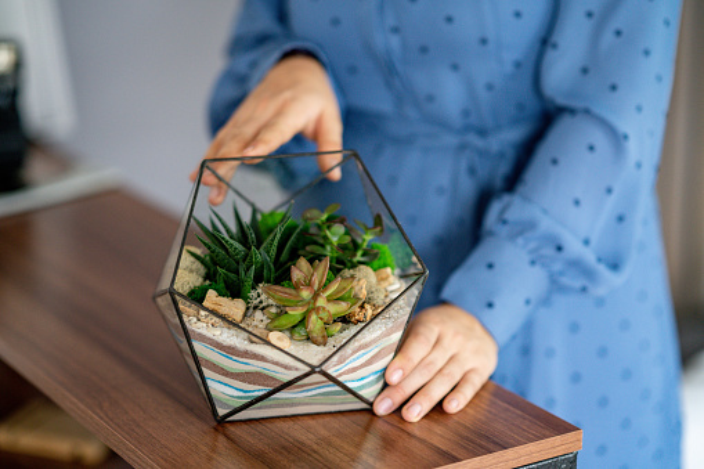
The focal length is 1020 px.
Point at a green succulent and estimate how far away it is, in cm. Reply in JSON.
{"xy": [246, 251], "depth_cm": 75.3}
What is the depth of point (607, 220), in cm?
93.6
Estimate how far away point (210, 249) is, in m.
0.759
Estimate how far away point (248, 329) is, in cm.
70.3
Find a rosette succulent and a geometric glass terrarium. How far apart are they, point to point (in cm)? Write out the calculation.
Rosette succulent: pixel (311, 302), depth ≈ 70.5 cm
Geometric glass terrarium: pixel (253, 347), depth ≈ 71.2 cm
Gap in the image plane ≈ 5.2 cm
Depth gap = 71.2 − 70.5 = 0.7 cm
Total distance = √(gap in the image plane² + depth gap²) = √(5.2² + 0.7²) = 5.2 cm
